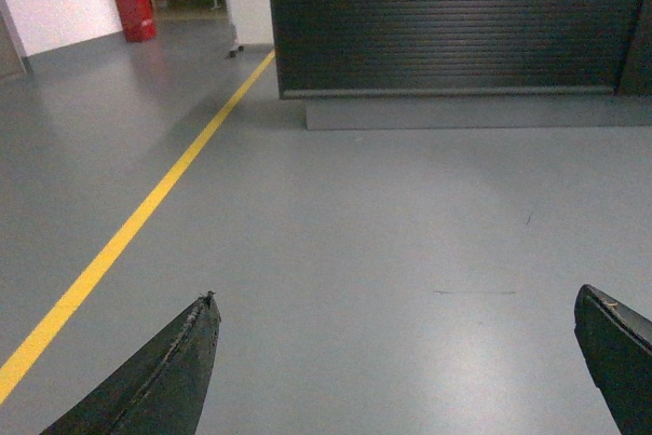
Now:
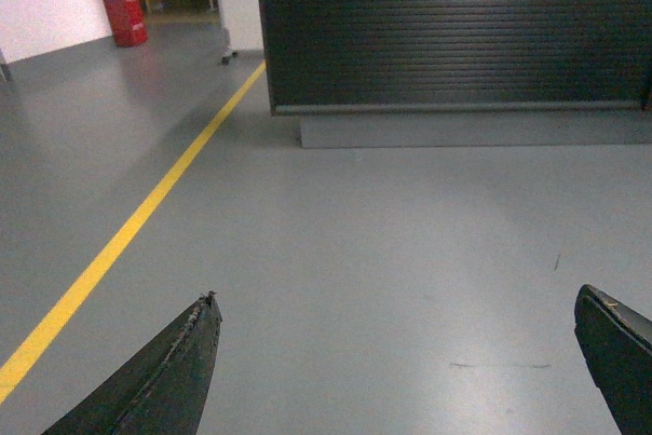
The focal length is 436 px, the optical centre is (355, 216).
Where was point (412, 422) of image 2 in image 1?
[402, 334]
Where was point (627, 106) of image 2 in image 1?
[601, 91]
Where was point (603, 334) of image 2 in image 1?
on the gripper
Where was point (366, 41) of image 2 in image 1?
[366, 32]
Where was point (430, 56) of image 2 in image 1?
[423, 45]
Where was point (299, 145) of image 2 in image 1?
[304, 127]
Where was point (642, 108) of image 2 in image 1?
[614, 93]
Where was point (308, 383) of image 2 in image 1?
[316, 308]
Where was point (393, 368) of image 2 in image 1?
[387, 297]
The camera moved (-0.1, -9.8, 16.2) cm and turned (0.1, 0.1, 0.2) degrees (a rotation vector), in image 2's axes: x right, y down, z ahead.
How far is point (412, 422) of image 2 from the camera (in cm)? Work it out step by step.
Match in image 1: (402, 334)
Lens distortion: small
Corrected for the turn = (402, 334) rotated by (-0.1, -0.1, -0.2) degrees = (402, 335)
Shift in y = 335 − 422 = -87 px
Pixels from centre = 335 − 216 = 119 px
Depth = (focal length × move down − pixels from centre × move ahead) / shift = (436 × (-9.8) − 119 × 16.2) / (-87) = (-4272.8 − 1927.8) / (-87) = -6200.6 / (-87) = 71.3 cm
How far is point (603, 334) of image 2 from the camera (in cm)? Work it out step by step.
Match in image 1: it moves with the camera, so can't triangulate
Depth by eye ≈ 8.7 cm
